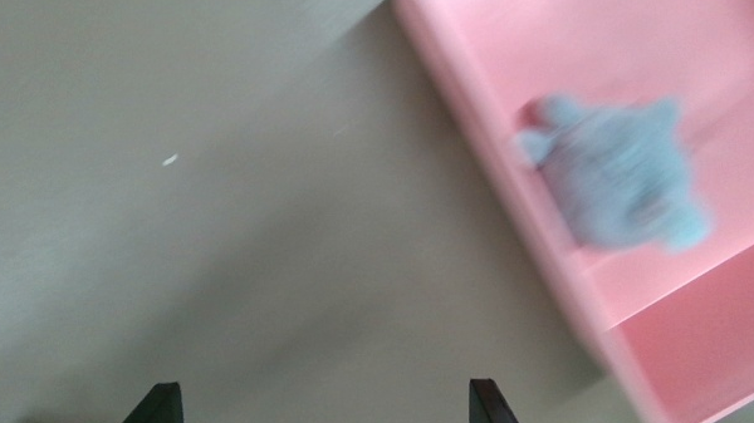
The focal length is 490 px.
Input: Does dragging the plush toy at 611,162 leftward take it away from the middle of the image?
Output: no
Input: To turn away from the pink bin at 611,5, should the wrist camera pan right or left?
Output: left
